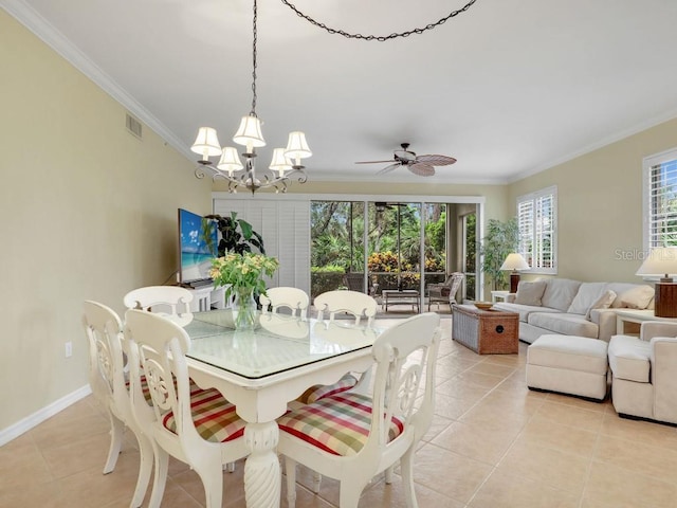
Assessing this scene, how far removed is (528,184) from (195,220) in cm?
556

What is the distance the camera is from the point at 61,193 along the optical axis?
275 cm

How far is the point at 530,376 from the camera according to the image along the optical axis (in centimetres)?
324

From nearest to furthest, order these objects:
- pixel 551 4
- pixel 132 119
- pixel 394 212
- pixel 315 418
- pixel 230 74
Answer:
1. pixel 315 418
2. pixel 551 4
3. pixel 230 74
4. pixel 132 119
5. pixel 394 212

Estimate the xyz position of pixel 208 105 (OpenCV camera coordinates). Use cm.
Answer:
(-132, -151, 378)

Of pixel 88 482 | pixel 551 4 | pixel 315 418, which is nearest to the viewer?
pixel 315 418

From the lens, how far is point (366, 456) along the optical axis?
1281 millimetres

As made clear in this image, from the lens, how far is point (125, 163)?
144 inches

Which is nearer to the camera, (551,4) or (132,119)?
(551,4)

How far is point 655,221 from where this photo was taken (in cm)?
420

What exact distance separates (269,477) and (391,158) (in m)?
5.03

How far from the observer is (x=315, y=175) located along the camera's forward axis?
6.86 metres

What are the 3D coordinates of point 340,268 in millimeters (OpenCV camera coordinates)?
(30, 271, 7062)

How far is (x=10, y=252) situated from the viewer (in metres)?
2.30

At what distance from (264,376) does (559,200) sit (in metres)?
5.86

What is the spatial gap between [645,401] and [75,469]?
3.62 metres

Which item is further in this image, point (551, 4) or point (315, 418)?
point (551, 4)

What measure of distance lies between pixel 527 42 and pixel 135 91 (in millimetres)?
3346

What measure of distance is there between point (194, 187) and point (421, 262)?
4237 millimetres

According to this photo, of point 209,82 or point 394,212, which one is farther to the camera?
point 394,212

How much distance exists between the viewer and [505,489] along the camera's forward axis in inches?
73.5

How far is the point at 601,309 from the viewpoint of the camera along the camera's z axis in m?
4.03

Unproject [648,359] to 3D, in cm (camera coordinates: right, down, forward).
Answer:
(219, 74, 262)
